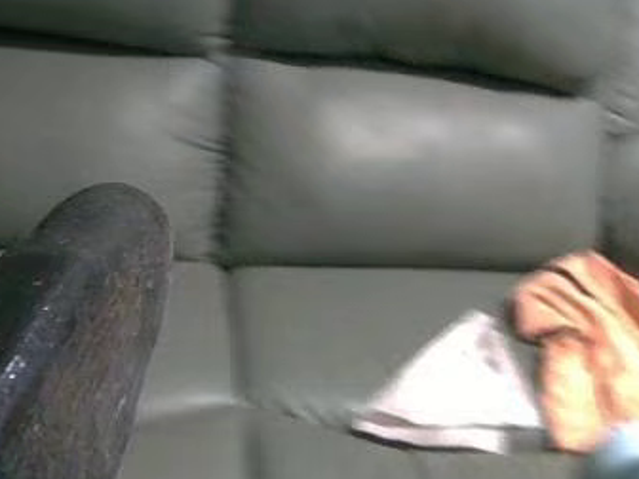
> Along the viewing direction, how far away is the surface at x=204, y=130? Round it.
91 cm
> How much deeper does the surface at x=293, y=154 sit in the image than the surface at x=67, y=358? Round it.
84 cm
> how far the surface at x=290, y=327 from the surface at x=204, y=130
Round it.
26 cm
